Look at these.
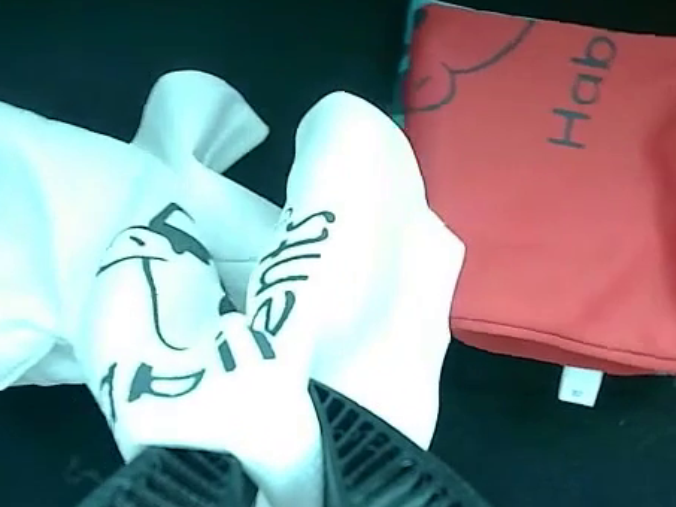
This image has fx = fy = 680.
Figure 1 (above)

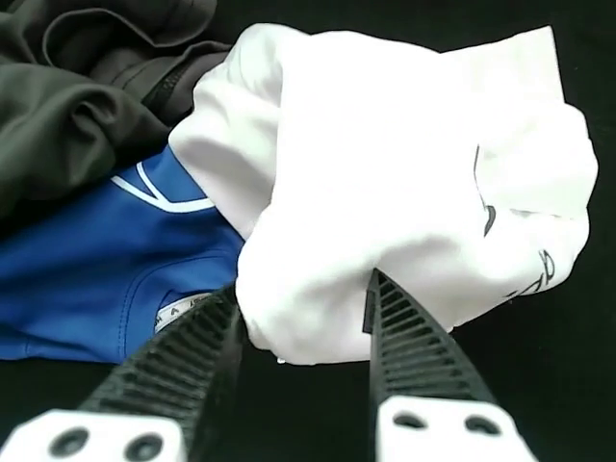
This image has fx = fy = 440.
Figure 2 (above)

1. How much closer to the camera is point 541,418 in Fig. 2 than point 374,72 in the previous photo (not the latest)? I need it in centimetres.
7.7
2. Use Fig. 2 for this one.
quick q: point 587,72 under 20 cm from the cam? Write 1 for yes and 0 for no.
0
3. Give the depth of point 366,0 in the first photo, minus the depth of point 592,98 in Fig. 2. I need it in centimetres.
7.2
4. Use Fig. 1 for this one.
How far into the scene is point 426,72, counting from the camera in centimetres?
29.5
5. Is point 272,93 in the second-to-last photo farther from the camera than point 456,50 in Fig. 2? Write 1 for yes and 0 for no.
1
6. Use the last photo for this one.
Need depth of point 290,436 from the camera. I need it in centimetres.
26.4
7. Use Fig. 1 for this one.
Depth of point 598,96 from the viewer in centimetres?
30.1
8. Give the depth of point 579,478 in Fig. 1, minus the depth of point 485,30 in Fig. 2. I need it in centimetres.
4.3
